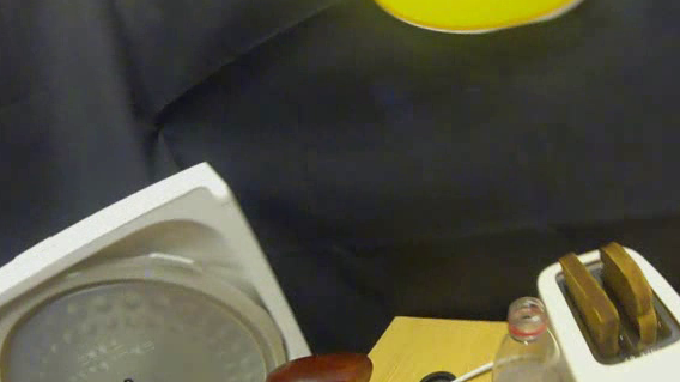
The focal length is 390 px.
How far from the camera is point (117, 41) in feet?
1.79

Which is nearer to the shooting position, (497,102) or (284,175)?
(497,102)

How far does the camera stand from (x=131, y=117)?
59.3 cm

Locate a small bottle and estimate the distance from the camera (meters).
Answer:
(521, 379), 0.239 meters

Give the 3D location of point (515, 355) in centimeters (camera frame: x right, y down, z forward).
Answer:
(13.9, 13.2, 24.6)

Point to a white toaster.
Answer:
(626, 379)

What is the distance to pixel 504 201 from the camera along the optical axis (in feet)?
1.58

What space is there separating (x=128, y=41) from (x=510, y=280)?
2.457ft

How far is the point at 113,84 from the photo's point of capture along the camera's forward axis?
22.44 inches

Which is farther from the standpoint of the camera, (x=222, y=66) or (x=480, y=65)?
(x=222, y=66)

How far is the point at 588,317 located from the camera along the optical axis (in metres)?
0.26

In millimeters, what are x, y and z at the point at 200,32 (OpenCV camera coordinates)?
(-196, -282, 513)

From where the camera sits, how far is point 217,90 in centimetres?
54.1

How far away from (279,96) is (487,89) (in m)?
0.28

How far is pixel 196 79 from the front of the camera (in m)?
0.54

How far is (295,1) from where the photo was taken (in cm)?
46.8

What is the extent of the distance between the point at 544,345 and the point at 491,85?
327 mm

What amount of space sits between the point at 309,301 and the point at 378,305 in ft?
0.39
